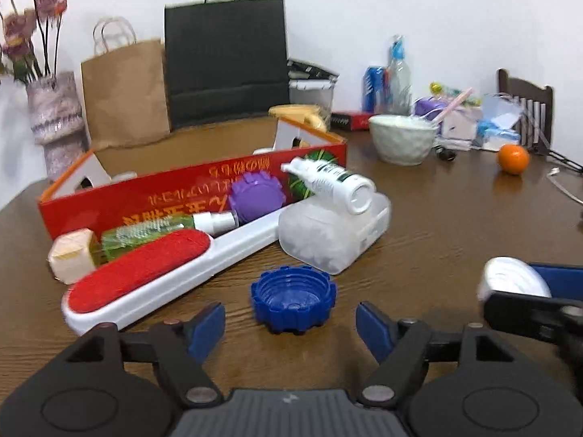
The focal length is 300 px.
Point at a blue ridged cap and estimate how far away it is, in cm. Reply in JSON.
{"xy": [293, 299], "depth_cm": 18.7}
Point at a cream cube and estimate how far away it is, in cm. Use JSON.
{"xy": [71, 256], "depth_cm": 21.2}
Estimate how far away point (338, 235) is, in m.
0.22
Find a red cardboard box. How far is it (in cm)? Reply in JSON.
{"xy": [172, 194], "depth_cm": 26.4}
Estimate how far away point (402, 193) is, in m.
0.36
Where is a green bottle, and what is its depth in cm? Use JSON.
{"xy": [148, 232], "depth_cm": 24.3}
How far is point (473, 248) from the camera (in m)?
0.25
